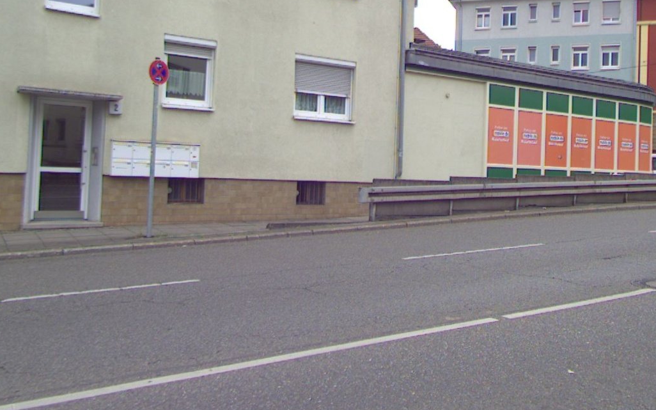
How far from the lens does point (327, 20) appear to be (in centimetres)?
1425

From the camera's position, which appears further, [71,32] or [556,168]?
[556,168]

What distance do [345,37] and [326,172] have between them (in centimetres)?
309

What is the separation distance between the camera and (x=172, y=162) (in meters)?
12.6

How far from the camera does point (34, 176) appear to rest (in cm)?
1350

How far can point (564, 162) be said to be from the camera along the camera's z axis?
62.1 feet

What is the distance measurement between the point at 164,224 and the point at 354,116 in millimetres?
5278

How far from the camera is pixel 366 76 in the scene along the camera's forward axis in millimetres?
14951

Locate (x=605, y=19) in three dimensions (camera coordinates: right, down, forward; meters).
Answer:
(21.65, -13.85, 47.47)

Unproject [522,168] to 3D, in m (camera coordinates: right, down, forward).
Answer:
(5.63, -1.01, 18.01)

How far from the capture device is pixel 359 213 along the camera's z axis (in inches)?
575

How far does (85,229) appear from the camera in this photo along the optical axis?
11101 mm

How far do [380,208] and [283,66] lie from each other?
12.2 ft

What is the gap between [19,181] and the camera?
11340 mm

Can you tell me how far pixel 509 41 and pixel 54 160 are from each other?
4362cm

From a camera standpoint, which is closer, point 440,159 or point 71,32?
point 71,32

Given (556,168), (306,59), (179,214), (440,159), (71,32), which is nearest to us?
(71,32)

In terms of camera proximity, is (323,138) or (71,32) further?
(323,138)

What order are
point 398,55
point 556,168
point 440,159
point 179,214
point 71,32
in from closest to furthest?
point 71,32 < point 179,214 < point 398,55 < point 440,159 < point 556,168

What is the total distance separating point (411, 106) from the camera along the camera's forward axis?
51.9 feet

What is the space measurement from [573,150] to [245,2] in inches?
447

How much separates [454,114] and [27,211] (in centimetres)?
1038

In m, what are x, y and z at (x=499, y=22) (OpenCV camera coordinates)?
(14.21, -14.57, 50.88)
